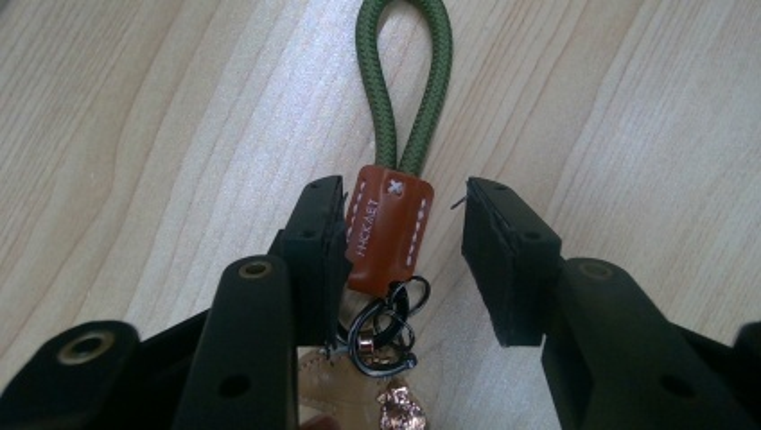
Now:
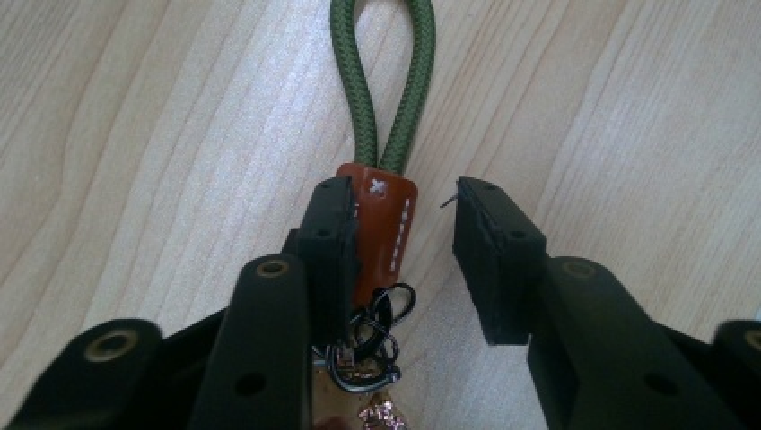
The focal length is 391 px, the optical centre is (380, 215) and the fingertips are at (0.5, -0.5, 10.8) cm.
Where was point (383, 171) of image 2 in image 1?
[400, 172]
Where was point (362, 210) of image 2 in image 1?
[380, 208]
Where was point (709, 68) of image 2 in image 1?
[716, 79]
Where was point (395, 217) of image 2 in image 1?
[411, 216]
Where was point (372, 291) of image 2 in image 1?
[388, 283]
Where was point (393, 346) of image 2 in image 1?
[410, 334]
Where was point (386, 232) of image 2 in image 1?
[403, 229]
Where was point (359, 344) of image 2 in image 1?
[378, 333]
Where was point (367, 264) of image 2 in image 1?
[383, 258]
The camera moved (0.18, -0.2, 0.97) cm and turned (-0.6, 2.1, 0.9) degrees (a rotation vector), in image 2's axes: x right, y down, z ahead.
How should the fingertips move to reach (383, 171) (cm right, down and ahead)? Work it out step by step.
Match in image 1: (400, 172)
Lens distortion: small
Without the rotation = (400, 172) rotated by (0.6, -2.1, -0.9) degrees = (385, 168)
Shift in y = 168 - 171 = -3 px, too small to triangulate
Depth by eye ≈ 11.3 cm
Right of the camera = (x - centre x) · depth / focal length = (383 - 380) · 11.3 / 391 = 0.1 cm
Down from the camera = (y - centre y) · depth / focal length = (171 - 215) · 11.3 / 391 = -1.3 cm
From the fingertips = (right, down, depth) - fingertips = (0.1, -1.3, 11.3) - (0.5, -0.5, 10.8) = (-0.4, -0.8, 0.5) cm
Between the fingers? maybe
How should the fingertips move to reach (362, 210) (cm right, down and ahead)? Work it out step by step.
Match in image 1: (380, 208)
Lens distortion: small
Without the rotation = (380, 208) rotated by (0.6, -2.1, -0.9) degrees = (366, 204)
Shift in y = 204 - 210 = -6 px, too small to triangulate
Depth by eye ≈ 11.2 cm
Right of the camera = (x - centre x) · depth / focal length = (362 - 380) · 11.2 / 391 = -0.5 cm
Down from the camera = (y - centre y) · depth / focal length = (210 - 215) · 11.2 / 391 = -0.1 cm
From the fingertips = (right, down, depth) - fingertips = (-0.5, -0.1, 11.2) - (0.5, -0.5, 10.8) = (-1.0, 0.4, 0.4) cm
Between the fingers? yes
